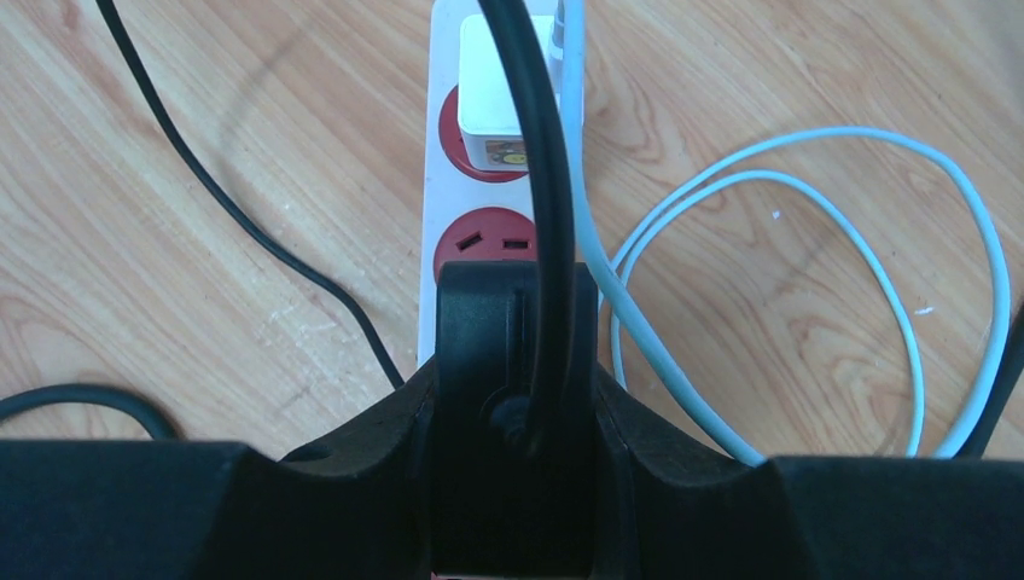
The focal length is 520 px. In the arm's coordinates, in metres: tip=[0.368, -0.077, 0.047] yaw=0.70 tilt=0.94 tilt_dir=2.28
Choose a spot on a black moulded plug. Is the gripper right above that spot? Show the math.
Black moulded plug: pixel (484, 326)
Where the gripper would land: (518, 360)
Offset right in the image ≈ -0.006 m
Offset up in the image ≈ 0.009 m
Image right, in the arm's axes = (cos(yaw), sin(yaw)) = (cos(0.70), sin(0.70)) = (0.765, 0.644)
Image up, in the arm's axes = (-sin(yaw), cos(yaw)) = (-0.644, 0.765)
Move = offset right × image right + offset up × image up = -0.006 × (0.765, 0.644) + 0.009 × (-0.644, 0.765) = (-0.010, 0.003) m
Goal = tip + move = (0.368, -0.077) + (-0.010, 0.003) = (0.358, -0.074) m
Length of the move = √((-0.010)² + 0.003²) = 0.010 m
Lined up (within 0.02 m)? 0.010 < 0.02, so yes
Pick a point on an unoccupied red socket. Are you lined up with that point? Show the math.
Unoccupied red socket: pixel (488, 239)
Where the gripper would land: (518, 360)
Offset right in the image ≈ -0.010 m
Offset up in the image ≈ 0.036 m
Image right, in the arm's axes = (cos(yaw), sin(yaw)) = (cos(0.70), sin(0.70)) = (0.765, 0.644)
Image up, in the arm's axes = (-sin(yaw), cos(yaw)) = (-0.644, 0.765)
Move = offset right × image right + offset up × image up = -0.010 × (0.765, 0.644) + 0.036 × (-0.644, 0.765) = (-0.031, 0.021) m
Goal = tip + move = (0.368, -0.077) + (-0.031, 0.021) = (0.337, -0.056) m
Length of the move = √((-0.031)² + 0.021²) = 0.037 m
Lined up (within 0.02 m)? 0.037 ≥ 0.02, so no
